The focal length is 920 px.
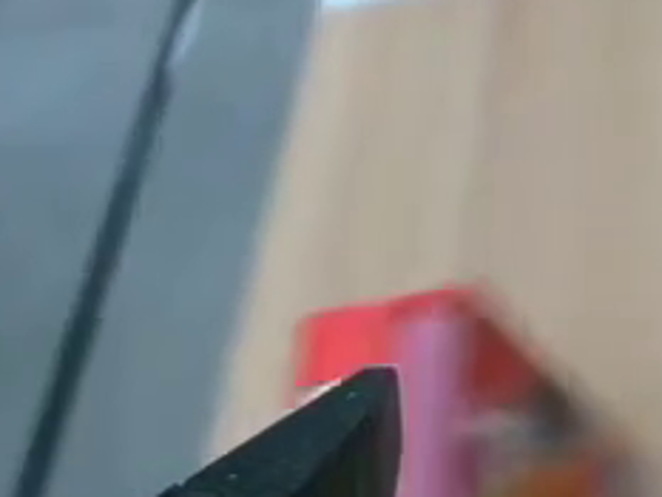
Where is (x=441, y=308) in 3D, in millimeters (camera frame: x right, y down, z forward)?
(23, 12, 185)

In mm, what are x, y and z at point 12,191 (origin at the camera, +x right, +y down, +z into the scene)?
(-681, -126, 2222)

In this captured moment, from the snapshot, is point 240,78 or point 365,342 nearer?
point 365,342

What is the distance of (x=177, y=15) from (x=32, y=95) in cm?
40.0

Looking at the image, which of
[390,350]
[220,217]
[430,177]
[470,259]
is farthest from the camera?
[220,217]

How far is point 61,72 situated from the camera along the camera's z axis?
2.371 metres

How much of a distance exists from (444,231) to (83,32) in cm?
221.3

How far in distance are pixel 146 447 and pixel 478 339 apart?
1581 mm

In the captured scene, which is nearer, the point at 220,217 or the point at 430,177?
the point at 430,177

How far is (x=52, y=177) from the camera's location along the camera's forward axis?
218.8 cm

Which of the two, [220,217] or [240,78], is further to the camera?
[240,78]

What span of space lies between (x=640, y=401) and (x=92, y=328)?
1.712m

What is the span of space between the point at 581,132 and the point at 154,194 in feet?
5.664

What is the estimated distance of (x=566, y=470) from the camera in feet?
0.731

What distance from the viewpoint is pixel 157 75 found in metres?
2.197

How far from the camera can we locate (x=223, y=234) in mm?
1858

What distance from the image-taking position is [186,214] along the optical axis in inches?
76.03

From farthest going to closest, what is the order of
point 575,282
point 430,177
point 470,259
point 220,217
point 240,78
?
point 240,78 > point 220,217 > point 430,177 > point 470,259 > point 575,282

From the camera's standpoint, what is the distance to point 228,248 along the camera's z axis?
183.3cm

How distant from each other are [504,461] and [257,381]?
182 mm

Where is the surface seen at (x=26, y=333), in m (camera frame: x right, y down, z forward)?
(-0.580, 0.168, 1.979)

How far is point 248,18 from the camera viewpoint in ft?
7.043

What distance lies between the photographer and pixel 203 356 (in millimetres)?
1733
